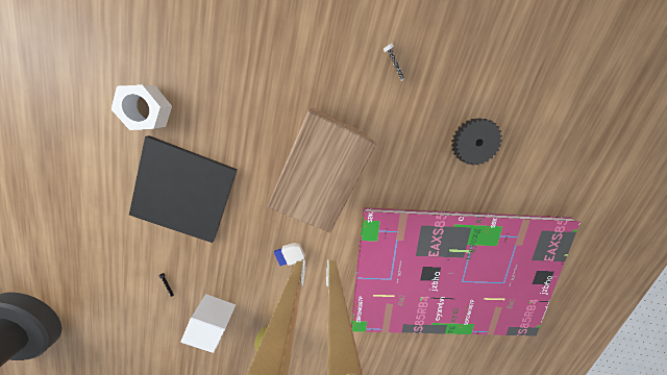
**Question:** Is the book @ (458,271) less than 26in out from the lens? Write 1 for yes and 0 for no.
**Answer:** 1

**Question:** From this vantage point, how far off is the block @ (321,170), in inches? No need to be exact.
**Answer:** 8in

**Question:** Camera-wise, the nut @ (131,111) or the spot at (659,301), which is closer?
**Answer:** The nut @ (131,111)

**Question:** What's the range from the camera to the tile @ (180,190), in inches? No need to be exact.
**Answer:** 11in

